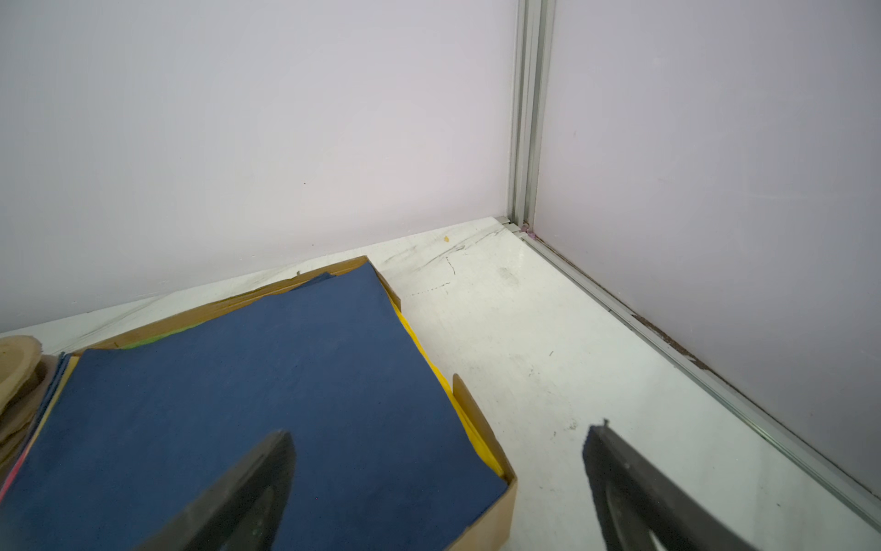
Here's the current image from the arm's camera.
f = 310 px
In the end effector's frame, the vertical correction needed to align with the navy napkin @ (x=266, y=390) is 0.05 m down.
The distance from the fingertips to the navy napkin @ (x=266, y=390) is 0.13 m.
